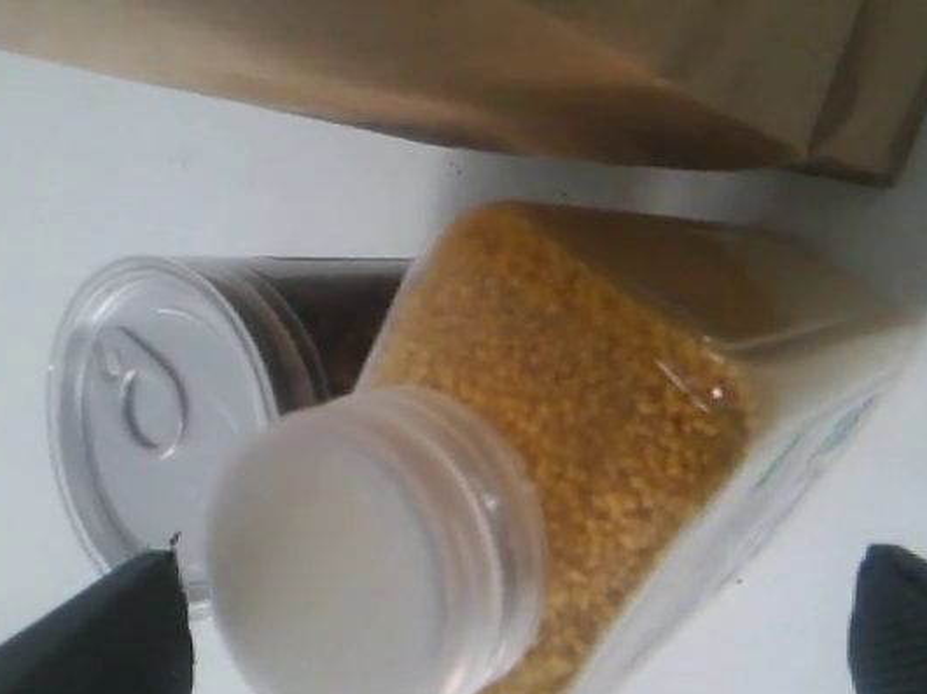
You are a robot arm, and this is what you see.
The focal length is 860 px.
Q1. Calculate the gripper-frame translation, excluding approach, that aligns the gripper with the yellow white-capped bottle near [564, 437].
A) 0.5 cm right, 2.7 cm down B) 0.5 cm right, 2.7 cm up
A1. B

Q2. How far does the yellow white-capped bottle near [564, 437] lie from the point of view of this shot?
A) 3.3 cm B) 6.0 cm C) 10.8 cm
A2. C

